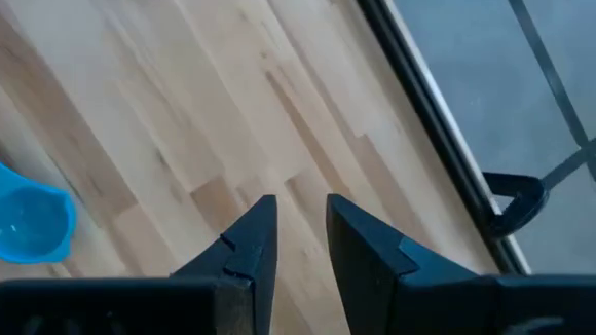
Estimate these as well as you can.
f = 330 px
Query: How far should I advance the hand so its fingertips are level with the light blue cup located at x=24, y=211?
[A] 33 cm
[B] 16 cm
Result: [B]
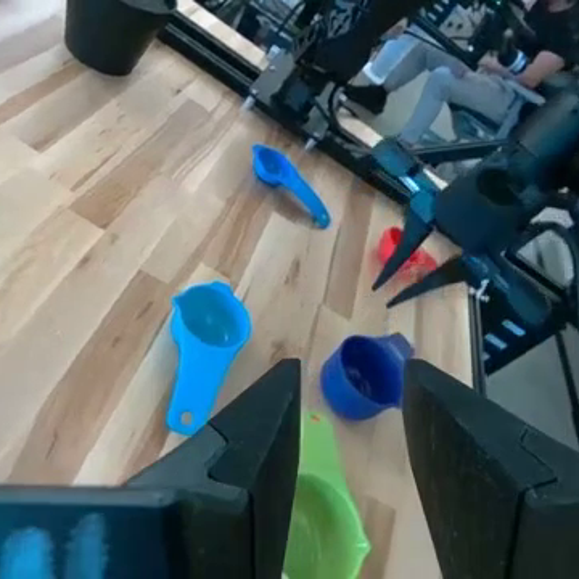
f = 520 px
Query: How far should I advance the hand so its fingertips are level with the light blue cup located at x=208, y=311?
[A] 18 cm
[B] 33 cm
Result: [B]
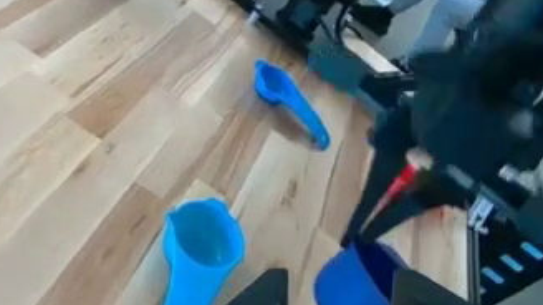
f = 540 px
Query: How far should I advance the hand so its fingertips are level with the light blue cup located at x=204, y=236?
[A] 33 cm
[B] 68 cm
Result: [A]
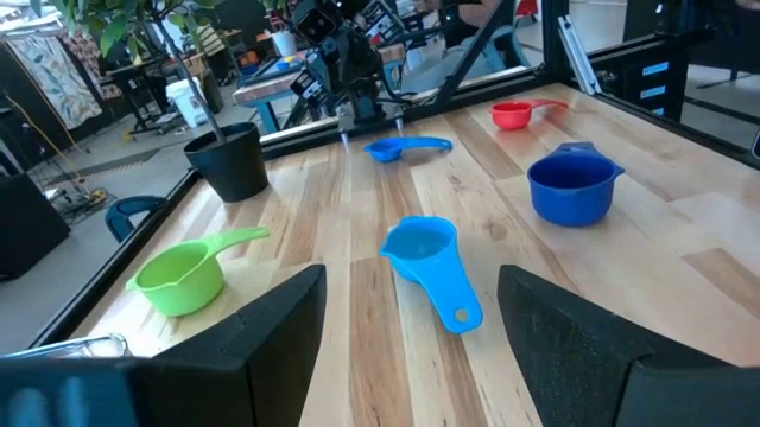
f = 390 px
Query: How far should I advance the hand so its fingertips are level with the light blue cup located at x=431, y=271?
[A] 18 cm
[B] 11 cm
Result: [A]
